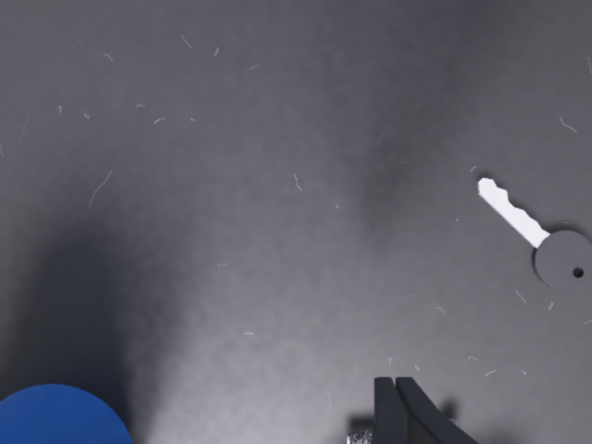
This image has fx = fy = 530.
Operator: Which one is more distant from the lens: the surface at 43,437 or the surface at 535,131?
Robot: The surface at 535,131 is the farther one.
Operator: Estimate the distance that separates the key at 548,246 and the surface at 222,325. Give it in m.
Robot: Best guess: 0.125 m.
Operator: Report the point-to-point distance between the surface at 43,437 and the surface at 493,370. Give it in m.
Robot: Around 0.158 m, point to point.
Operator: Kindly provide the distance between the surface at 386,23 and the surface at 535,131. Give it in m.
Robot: Roughly 0.068 m in a straight line.
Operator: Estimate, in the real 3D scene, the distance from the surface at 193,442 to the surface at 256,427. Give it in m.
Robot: It's about 0.025 m.
